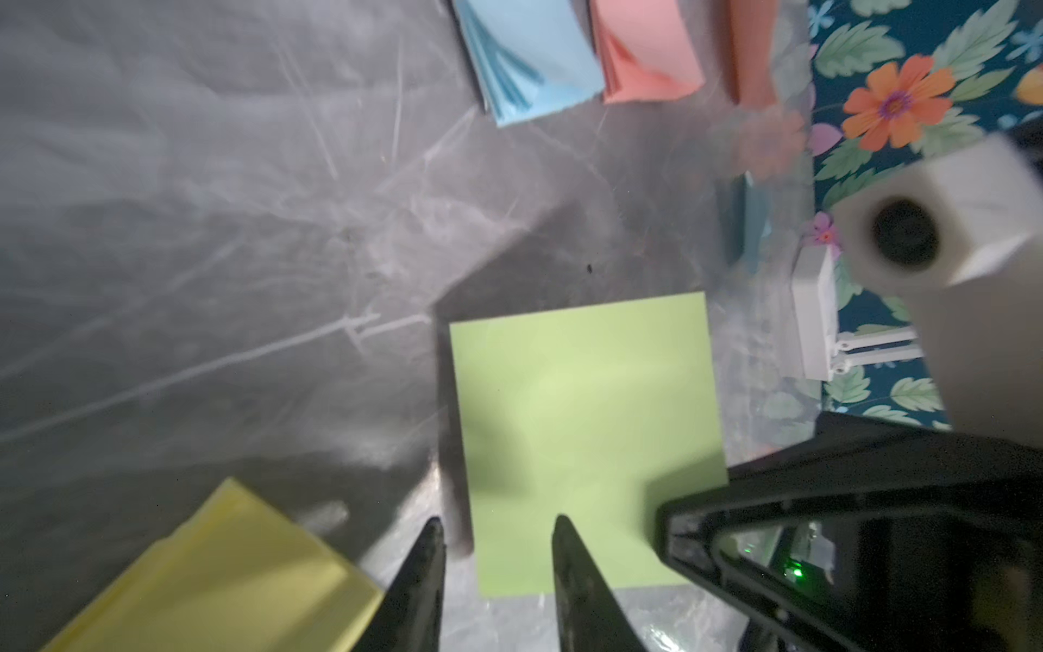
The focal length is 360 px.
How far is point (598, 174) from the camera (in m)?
0.156
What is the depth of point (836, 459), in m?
0.089
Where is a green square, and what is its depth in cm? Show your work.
Location: (592, 424)
Edge pixels: (466, 463), (720, 434)
Size in pixels = √((720 - 466)² + (463 - 434)²) = 256 px
True size ≈ 7.0 cm
Depth = focal length × true size / size in pixels = 360 × 7.0 / 256 = 9.8 cm
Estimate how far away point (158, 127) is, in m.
0.068
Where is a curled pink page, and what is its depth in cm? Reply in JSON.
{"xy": [653, 71], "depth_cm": 16.4}
